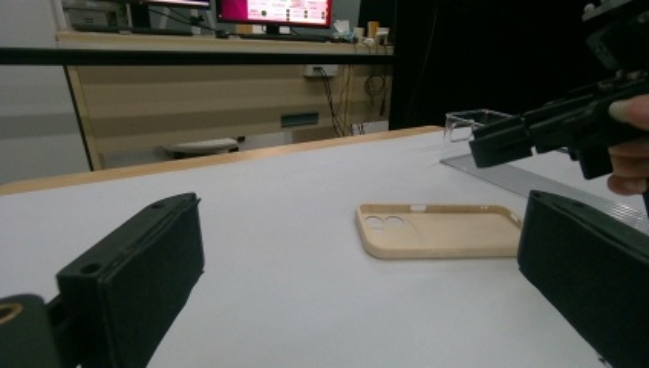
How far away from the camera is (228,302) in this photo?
0.744 feet

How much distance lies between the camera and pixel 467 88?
1.41m

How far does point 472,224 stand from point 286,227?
0.19 m

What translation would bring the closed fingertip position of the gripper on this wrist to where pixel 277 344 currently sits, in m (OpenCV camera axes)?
(-0.038, 0.089, 0.086)

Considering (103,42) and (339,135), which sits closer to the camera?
(103,42)

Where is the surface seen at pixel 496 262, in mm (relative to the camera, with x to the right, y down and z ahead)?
(147, 68, 284)

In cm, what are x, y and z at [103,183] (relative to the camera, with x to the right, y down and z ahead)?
(-25.8, -0.1, 38.3)

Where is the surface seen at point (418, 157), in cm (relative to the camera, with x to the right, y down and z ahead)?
(14.9, -4.3, 52.9)

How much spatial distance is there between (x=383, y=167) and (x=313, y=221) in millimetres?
183

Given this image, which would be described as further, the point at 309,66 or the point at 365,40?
the point at 365,40

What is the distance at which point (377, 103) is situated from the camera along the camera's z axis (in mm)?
1875

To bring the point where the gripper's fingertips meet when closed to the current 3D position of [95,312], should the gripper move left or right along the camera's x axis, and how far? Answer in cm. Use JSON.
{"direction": "left", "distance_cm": 4.7}

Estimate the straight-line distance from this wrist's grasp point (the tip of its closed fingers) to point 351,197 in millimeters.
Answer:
272

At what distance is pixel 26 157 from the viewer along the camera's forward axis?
1149mm

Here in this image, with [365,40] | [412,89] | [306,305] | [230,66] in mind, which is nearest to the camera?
[306,305]

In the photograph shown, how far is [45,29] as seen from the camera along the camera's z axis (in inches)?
40.77

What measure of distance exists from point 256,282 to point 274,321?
0.04 m

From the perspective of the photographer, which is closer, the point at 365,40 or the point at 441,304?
the point at 441,304

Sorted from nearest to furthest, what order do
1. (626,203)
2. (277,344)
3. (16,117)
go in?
(277,344), (626,203), (16,117)

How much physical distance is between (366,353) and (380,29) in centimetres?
183.4

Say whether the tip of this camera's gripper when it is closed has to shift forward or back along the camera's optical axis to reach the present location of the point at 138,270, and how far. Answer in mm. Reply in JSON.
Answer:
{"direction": "back", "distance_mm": 50}

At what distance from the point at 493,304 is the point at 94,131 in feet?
4.77

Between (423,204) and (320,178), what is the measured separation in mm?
136

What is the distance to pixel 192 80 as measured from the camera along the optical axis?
1.35m

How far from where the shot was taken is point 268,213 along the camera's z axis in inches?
13.42

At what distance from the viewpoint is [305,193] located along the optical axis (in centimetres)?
38.7

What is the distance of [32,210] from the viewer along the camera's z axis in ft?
1.05
